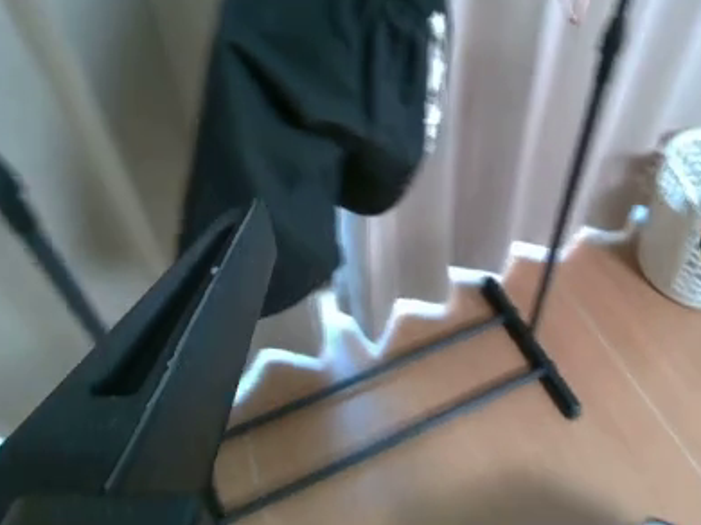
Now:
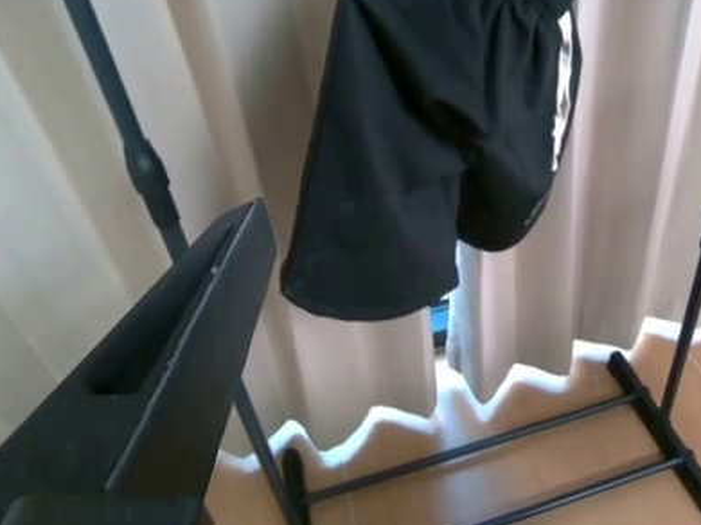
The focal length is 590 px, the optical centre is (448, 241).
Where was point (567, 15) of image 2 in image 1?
[438, 13]
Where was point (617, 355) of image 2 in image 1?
[489, 279]
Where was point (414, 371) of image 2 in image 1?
[300, 318]
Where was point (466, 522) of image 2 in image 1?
[358, 445]
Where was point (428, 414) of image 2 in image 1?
[317, 354]
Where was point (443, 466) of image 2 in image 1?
[334, 396]
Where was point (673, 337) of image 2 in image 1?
[539, 259]
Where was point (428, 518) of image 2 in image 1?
[322, 446]
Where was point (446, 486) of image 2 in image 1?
[338, 414]
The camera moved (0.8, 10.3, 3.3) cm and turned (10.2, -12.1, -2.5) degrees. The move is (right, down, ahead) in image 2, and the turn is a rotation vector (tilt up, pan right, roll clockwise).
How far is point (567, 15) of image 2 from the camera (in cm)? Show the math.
In image 1: (438, 13)
Lens distortion: small
Corrected for the turn = (438, 13) rotated by (-10.2, 12.1, 2.5) degrees = (569, 127)
Shift in y = 127 - 15 = 112 px
Pixels from centre = 127 - 241 = -114 px
Depth = (focal length * move down - pixels from centre * move ahead) / shift = (590 * 10.3 - (-114) * 3.3) / 112 = (6077 - (-376.2)) / 112 = 6453.2 / 112 = 57.6 cm
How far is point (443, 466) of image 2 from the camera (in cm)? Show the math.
In image 1: (334, 396)
Lens distortion: small
Corrected for the turn = (334, 396) rotated by (-10.2, 12.1, 2.5) degrees = (448, 508)
Shift in y = 508 - 466 = 42 px
Pixels from centre = 508 - 241 = 267 px
Depth = (focal length * move down - pixels from centre * move ahead) / shift = (590 * 10.3 - 267 * 3.3) / 42 = (6077 - 881.1) / 42 = 5195.9 / 42 = 123.7 cm
